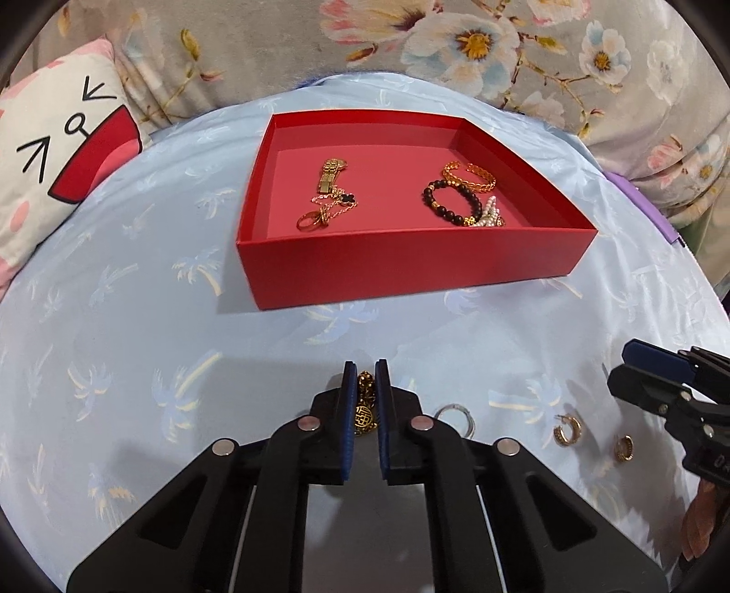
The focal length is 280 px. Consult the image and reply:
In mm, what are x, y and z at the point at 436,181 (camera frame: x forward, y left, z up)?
(250, -69, 111)

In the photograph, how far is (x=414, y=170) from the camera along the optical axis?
273mm

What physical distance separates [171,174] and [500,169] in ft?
1.241

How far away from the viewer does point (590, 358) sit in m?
0.141

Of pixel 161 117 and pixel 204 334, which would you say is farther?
pixel 161 117

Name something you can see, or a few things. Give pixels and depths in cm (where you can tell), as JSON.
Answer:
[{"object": "shallow red cardboard tray", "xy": [410, 269], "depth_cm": 14.7}, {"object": "pale blue palm-print bedspread", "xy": [136, 346], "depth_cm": 12.5}, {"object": "silver ring", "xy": [452, 414]}, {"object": "round coin charm", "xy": [365, 408], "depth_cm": 11.7}]

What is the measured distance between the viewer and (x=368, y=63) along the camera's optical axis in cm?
35.2

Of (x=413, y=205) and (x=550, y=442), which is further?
(x=413, y=205)

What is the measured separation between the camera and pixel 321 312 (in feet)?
0.500

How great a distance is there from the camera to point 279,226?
19.7 centimetres

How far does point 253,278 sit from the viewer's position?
12.9 cm

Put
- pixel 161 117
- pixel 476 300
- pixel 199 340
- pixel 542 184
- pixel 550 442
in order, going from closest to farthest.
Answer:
pixel 550 442 → pixel 199 340 → pixel 476 300 → pixel 542 184 → pixel 161 117

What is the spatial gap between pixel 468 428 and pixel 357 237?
0.102 metres

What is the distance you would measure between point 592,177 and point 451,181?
1.256 feet

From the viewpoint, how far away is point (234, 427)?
0.107m

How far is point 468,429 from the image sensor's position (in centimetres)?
11.4

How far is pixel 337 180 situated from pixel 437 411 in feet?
0.704

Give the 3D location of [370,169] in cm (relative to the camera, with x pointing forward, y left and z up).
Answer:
(26.6, -0.5, 12.9)
